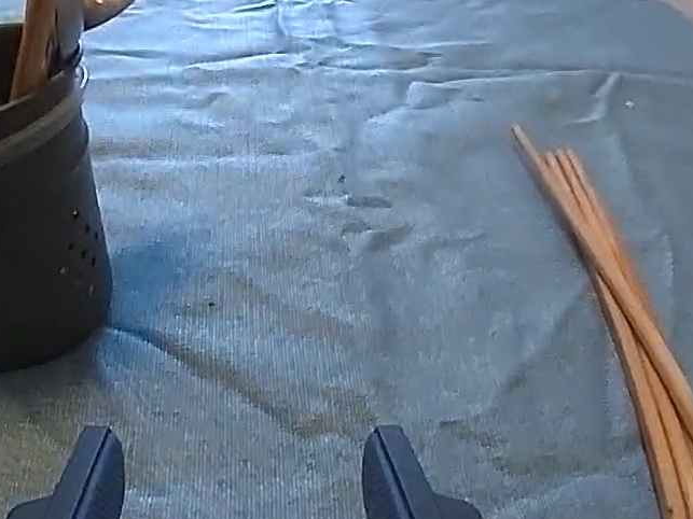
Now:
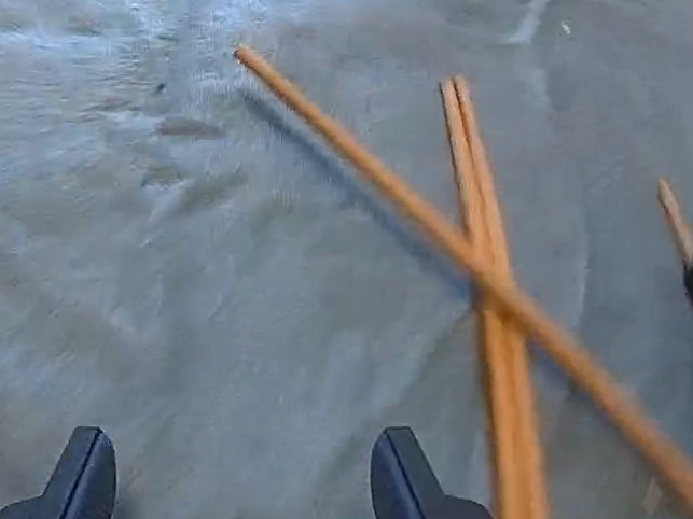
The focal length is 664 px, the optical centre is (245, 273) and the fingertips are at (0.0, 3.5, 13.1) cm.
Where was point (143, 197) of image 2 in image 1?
[343, 242]
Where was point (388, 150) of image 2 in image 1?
[509, 201]
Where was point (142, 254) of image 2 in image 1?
[350, 275]
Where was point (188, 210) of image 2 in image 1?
[375, 248]
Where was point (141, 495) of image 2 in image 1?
[374, 416]
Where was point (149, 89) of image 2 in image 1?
[333, 181]
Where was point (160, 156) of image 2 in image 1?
[350, 217]
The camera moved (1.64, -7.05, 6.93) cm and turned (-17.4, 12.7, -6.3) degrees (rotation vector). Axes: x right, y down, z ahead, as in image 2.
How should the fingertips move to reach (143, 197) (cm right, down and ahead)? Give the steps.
Match in image 1: (343, 242)
Lens distortion: small
Without the rotation = (343, 242) rotated by (17.4, -12.7, 6.3) degrees = (210, 35)
Parallax in y = 35 - 197 = -162 px
Pixels from centre = 35 - 273 = -238 px
Depth = (focal length * move down - pixels from centre * move ahead) / parallax = (664 * (-7.05) - (-238) * 6.93) / (-162) = (-4681.2 - (-1649.34)) / (-162) = -3031.86 / (-162) = 18.7 cm
Right of the camera = (x - centre x) * depth / focal length = (143 - 245) * 18.7 / 664 = -2.9 cm
Down from the camera = (y - centre y) * depth / focal length = (197 - 273) * 18.7 / 664 = -2.1 cm
Offset = (right, down, depth) - fingertips = (-2.9, -2.1, 18.7) - (0.0, 3.5, 13.1) = (-2.9, -5.6, 5.6) cm
Would the fingertips close on that exact spot? no
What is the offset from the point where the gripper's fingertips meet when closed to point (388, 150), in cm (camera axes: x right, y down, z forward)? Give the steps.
Match in image 1: (509, 201)
Lens distortion: large, but it has little effect on this depth
Without the rotation = (509, 201) rotated by (17.4, -12.7, 6.3) degrees = (380, 18)
Parallax in y = 18 - 150 = -132 px
Pixels from centre = 18 - 273 = -255 px
Depth = (focal length * move down - pixels from centre * move ahead) / parallax = (664 * (-7.05) - (-255) * 6.93) / (-132) = (-4681.2 - (-1767.15)) / (-132) = -2914.05 / (-132) = 22.1 cm
Right of the camera: about 4.9 cm
Down from the camera: about -4.2 cm
Offset = (right, down, depth) - fingertips = (4.9, -4.2, 22.1) - (0.0, 3.5, 13.1) = (4.9, -7.7, 9.0) cm
Would the fingertips close on that exact spot? no
